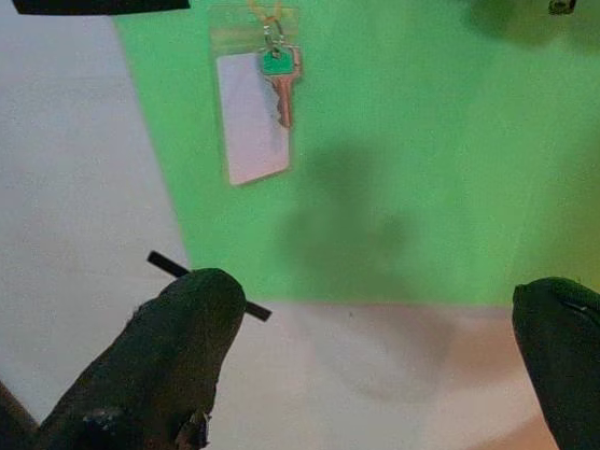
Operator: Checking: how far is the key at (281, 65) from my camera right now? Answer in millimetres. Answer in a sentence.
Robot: The depth of the key at (281, 65) is 266 mm.
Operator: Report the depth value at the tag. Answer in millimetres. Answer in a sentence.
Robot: From the viewpoint of this photo, the tag is 285 mm away.
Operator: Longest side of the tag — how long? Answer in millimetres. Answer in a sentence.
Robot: The overall length of the tag works out to 77 mm.
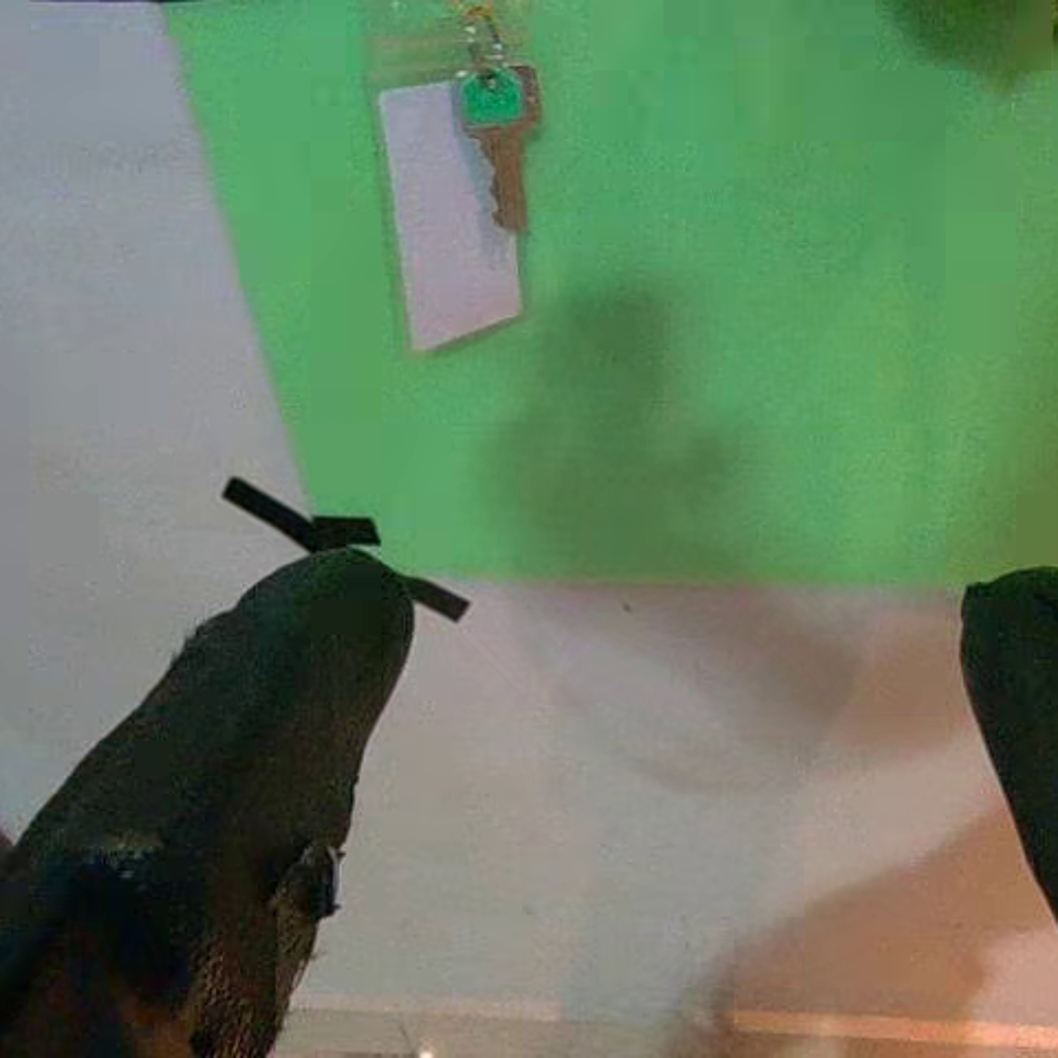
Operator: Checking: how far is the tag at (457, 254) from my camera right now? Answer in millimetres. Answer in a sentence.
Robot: The depth of the tag at (457, 254) is 289 mm.
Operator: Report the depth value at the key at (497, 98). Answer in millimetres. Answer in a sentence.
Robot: From the viewpoint of this photo, the key at (497, 98) is 266 mm away.
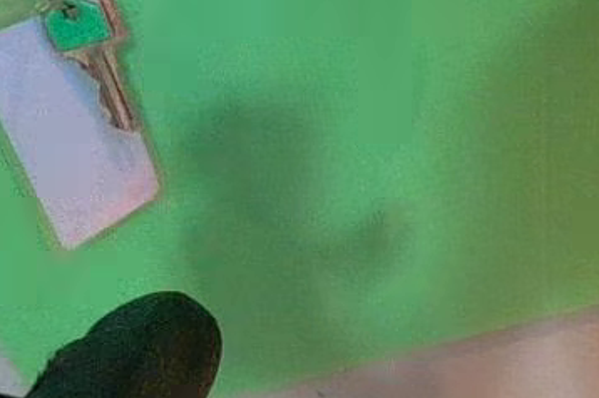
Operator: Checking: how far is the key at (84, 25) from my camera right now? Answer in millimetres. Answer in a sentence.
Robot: The depth of the key at (84, 25) is 228 mm.
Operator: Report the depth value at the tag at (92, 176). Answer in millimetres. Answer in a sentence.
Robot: From the viewpoint of this photo, the tag at (92, 176) is 251 mm away.
